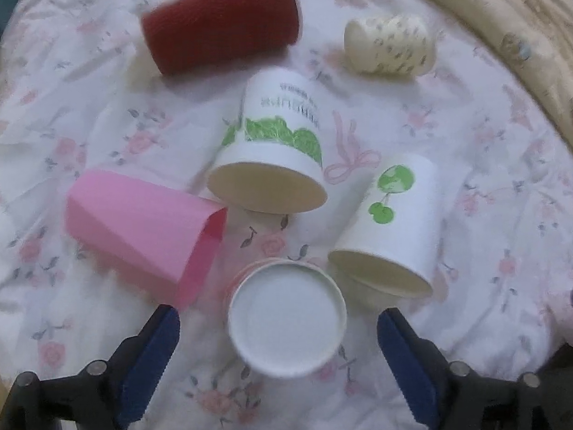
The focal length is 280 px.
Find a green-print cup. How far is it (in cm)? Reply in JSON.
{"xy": [266, 168], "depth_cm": 14.0}
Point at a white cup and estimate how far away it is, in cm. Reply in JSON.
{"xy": [399, 43], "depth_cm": 19.0}
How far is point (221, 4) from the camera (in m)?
0.156
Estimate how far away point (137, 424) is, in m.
0.155
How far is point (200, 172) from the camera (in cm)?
19.5
